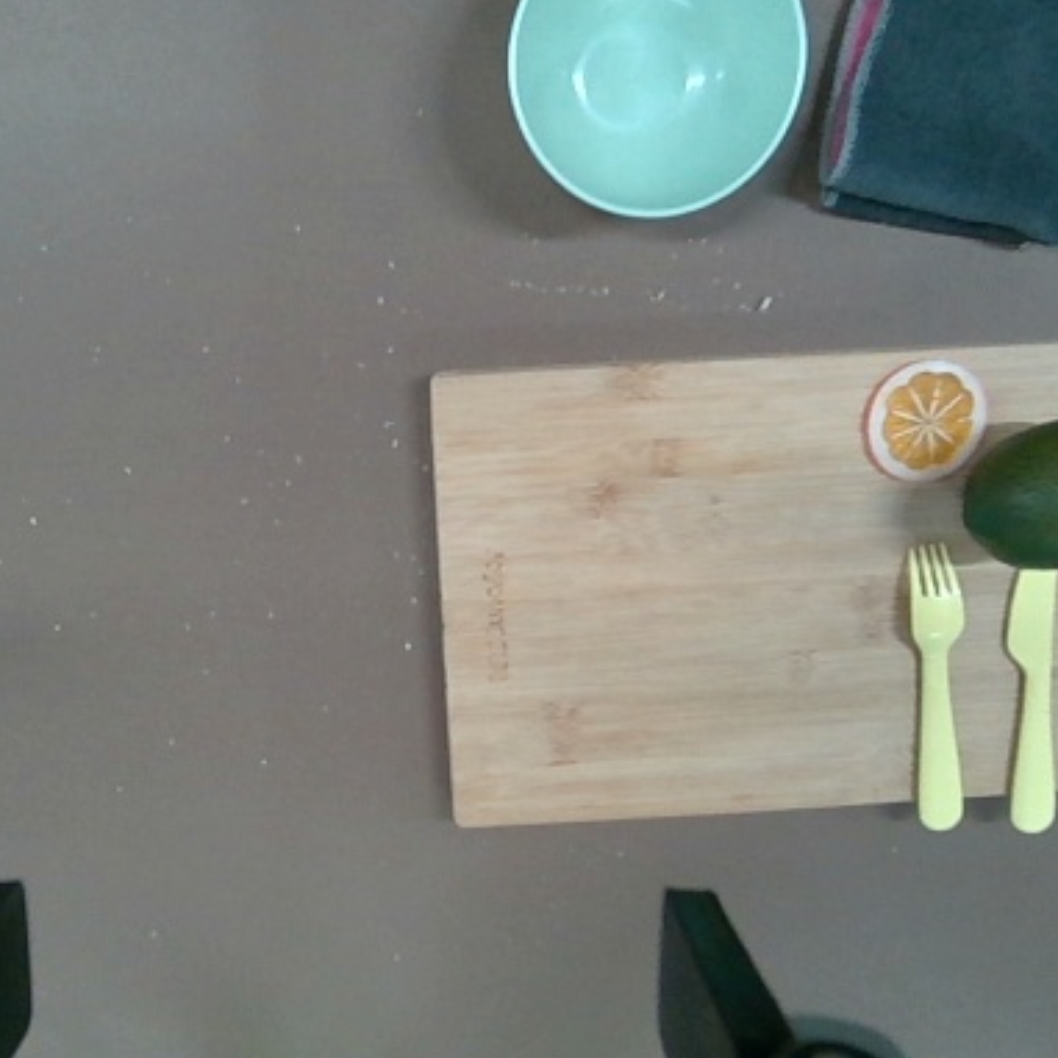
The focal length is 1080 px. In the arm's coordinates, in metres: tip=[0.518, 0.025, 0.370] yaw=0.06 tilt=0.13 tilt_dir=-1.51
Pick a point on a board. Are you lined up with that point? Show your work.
Board: at (778, 578)
Spot straight below the gripper: (395, 460)
Error right in the picture ≈ 0.187 m
Error up in the picture ≈ -0.058 m
Picture right, in the arm's axes = (cos(yaw), sin(yaw)) = (cos(0.06), sin(0.06)) = (0.998, 0.060)
Picture up, in the arm's axes = (-sin(yaw), cos(yaw)) = (-0.060, 0.998)
Move = error right × picture right + error up × picture up = 0.187 × (0.998, 0.060) + (-0.058) × (-0.060, 0.998) = (0.190, -0.047) m
Goal = tip + move = (0.518, 0.025) + (0.190, -0.047) = (0.708, -0.022) m
Length of the move = √(0.190² + (-0.047)²) = 0.196 m
Lined up (within 0.02 m)? 0.196 ≥ 0.02, so no
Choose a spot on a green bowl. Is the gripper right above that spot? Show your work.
Green bowl: at (656, 54)
Spot straight below the gripper: (395, 460)
Error right in the picture ≈ 0.116 m
Error up in the picture ≈ 0.180 m
Picture right, in the arm's axes = (cos(yaw), sin(yaw)) = (cos(0.06), sin(0.06)) = (0.998, 0.060)
Picture up, in the arm's axes = (-sin(yaw), cos(yaw)) = (-0.060, 0.998)
Move = error right × picture right + error up × picture up = 0.116 × (0.998, 0.060) + 0.180 × (-0.060, 0.998) = (0.105, 0.187) m
Goal = tip + move = (0.518, 0.025) + (0.105, 0.187) = (0.623, 0.212) m
Length of the move = √(0.105² + 0.187²) = 0.214 m
Lined up (within 0.02 m)? 0.214 ≥ 0.02, so no
